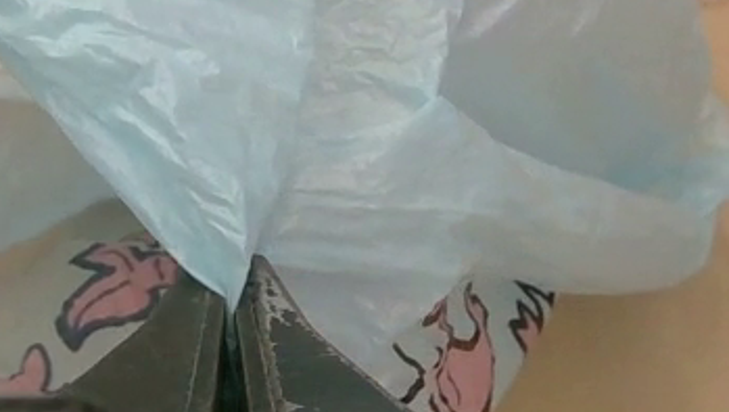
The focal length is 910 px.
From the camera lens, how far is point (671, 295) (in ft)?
1.30

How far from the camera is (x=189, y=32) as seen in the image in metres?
0.13

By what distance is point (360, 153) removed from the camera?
0.16 m

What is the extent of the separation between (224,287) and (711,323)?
1.024 ft

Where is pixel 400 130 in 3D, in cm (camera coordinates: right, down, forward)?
(0.6, -1.4, 16.7)

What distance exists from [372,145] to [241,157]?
0.04 m

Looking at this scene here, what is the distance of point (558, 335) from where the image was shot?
0.39 meters

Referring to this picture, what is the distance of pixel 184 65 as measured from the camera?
0.13 metres

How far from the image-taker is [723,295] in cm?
39.4

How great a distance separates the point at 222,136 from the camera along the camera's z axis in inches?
5.14

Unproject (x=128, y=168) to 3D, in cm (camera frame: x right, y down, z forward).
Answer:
(-3.3, -0.5, 12.4)

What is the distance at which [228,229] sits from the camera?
0.13 m

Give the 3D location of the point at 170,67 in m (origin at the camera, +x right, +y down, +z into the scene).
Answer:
(-0.028, -0.020, 0.129)

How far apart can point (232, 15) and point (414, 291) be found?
0.254ft

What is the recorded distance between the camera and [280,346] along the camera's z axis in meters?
0.10
